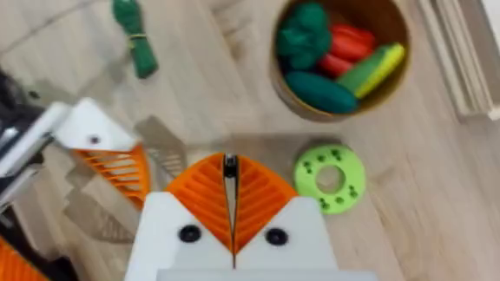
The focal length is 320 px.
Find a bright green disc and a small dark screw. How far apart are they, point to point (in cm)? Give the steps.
Bright green disc: pixel (327, 155), depth ≈ 39.7 cm
Small dark screw: pixel (190, 232), depth ≈ 14.6 cm
Offset in the image plane ≈ 14.7 cm
Depth offset = 39.7 - 14.6 = 25.1 cm
Total distance = √(offset in the image plane² + depth offset²) = √(14.7² + 25.1²) = 29.1 cm
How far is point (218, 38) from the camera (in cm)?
41.1
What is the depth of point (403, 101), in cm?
41.2
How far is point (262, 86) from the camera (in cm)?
41.4
